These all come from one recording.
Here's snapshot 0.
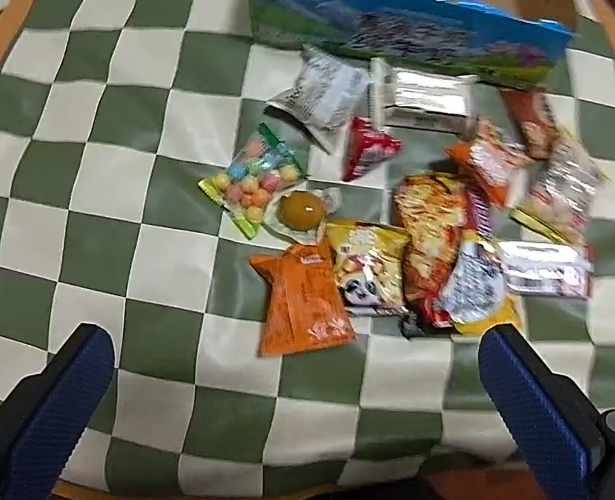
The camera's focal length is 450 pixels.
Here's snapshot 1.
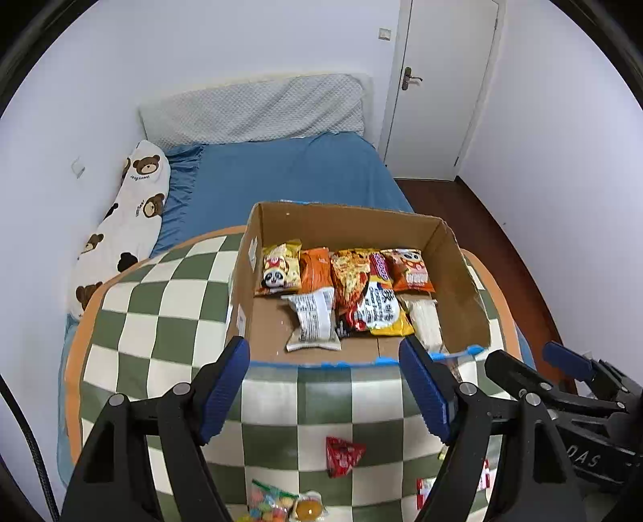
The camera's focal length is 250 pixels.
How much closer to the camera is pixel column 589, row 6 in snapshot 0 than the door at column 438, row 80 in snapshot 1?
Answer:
81.8cm.
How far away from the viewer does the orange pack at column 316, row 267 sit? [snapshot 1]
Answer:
40.3cm.
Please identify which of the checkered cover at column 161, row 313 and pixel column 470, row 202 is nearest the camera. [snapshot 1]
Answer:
The checkered cover at column 161, row 313.
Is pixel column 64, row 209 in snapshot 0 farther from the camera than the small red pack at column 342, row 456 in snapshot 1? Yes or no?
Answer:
Yes.
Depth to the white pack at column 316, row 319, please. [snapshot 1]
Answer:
34.6cm.
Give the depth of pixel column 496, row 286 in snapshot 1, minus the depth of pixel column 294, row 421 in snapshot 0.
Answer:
6.7cm.
